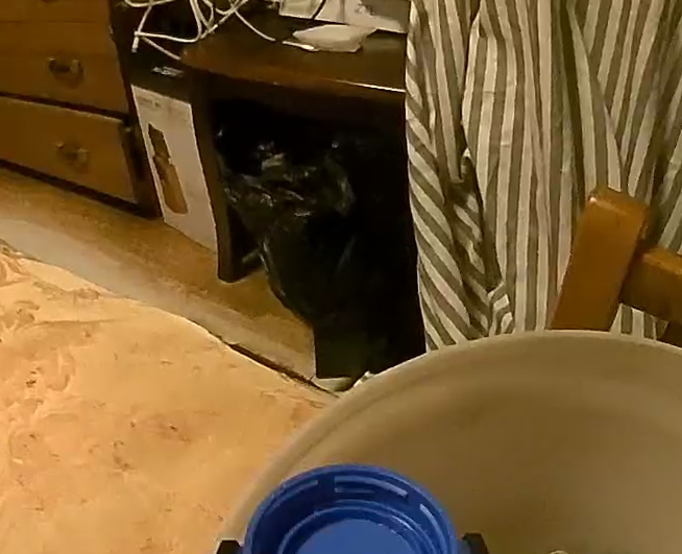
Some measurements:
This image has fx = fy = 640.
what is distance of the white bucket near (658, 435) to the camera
About 245 mm
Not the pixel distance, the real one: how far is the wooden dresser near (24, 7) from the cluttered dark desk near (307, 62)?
About 720 mm
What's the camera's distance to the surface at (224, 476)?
About 222 mm
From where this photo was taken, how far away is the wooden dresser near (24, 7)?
About 1103 mm
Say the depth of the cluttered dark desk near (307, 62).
About 797 mm
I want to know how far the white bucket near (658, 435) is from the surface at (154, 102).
About 1018 mm
